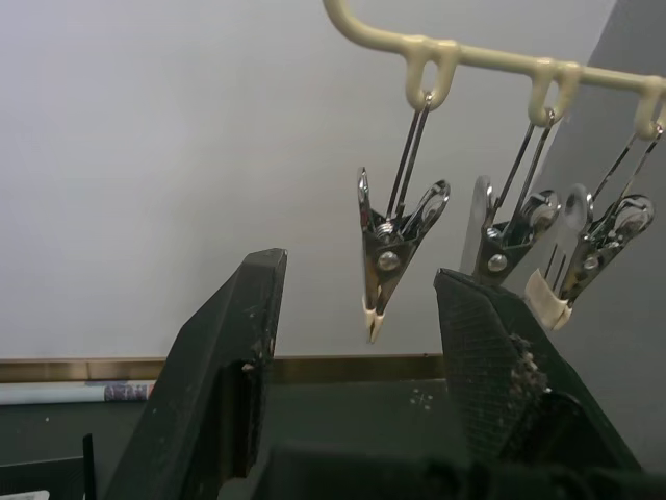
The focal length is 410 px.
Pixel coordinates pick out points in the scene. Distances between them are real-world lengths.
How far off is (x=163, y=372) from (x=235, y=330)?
1.2 centimetres

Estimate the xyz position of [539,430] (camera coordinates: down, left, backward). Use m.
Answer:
(0.028, -0.033, -0.063)

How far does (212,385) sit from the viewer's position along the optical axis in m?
0.060

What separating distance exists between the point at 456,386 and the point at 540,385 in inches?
1.02

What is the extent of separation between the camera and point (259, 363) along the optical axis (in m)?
0.064

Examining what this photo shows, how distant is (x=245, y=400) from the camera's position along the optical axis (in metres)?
0.065

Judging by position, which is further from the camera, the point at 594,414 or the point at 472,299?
the point at 472,299

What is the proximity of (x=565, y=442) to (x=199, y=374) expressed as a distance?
56 millimetres

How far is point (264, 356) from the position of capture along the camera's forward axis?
0.066 metres

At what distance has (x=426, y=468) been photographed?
4.5cm

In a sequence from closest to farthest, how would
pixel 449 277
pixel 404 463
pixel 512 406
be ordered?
pixel 404 463 → pixel 512 406 → pixel 449 277

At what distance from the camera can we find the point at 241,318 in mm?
71

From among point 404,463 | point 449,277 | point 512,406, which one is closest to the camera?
point 404,463

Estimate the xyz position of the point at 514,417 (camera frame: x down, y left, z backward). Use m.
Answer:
(0.027, -0.030, -0.066)

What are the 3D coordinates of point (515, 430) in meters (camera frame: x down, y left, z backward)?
(0.029, -0.031, -0.065)

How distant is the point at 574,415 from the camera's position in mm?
60

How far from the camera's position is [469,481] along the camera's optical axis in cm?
4.7

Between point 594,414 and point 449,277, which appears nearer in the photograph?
point 594,414

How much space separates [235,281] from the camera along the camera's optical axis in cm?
8.0
